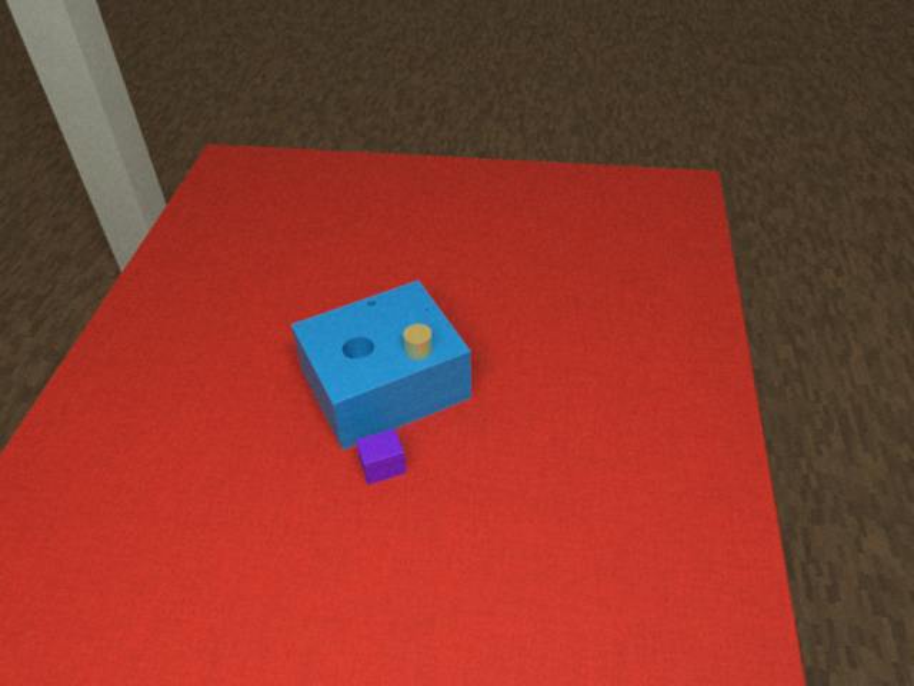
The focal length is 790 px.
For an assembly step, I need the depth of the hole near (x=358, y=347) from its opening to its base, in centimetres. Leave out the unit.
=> 3.1
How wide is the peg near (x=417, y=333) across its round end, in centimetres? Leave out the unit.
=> 3.0
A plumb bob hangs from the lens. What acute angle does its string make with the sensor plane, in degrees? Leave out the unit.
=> 45
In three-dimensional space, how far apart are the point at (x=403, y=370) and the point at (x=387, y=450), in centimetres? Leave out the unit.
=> 8.5
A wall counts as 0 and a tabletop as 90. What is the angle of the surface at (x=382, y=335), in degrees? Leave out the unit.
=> 90
